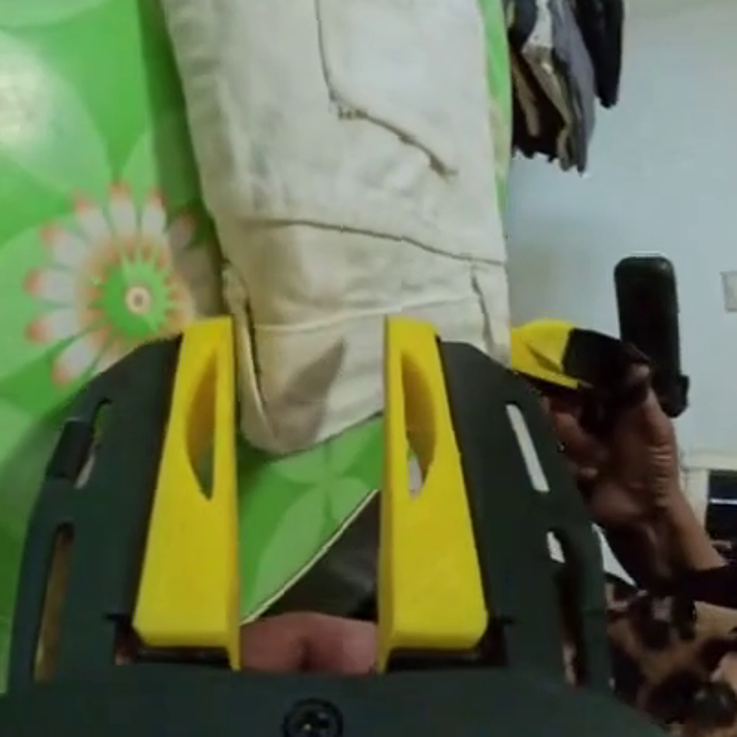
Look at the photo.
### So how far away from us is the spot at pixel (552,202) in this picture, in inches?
83.1 in

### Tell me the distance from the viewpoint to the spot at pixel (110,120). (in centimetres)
12.7 cm

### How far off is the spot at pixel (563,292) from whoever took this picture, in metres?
1.912 m

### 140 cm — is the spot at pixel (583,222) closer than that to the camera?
no

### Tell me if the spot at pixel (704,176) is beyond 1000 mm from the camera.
yes

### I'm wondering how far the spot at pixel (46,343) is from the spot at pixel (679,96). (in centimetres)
270.7 cm

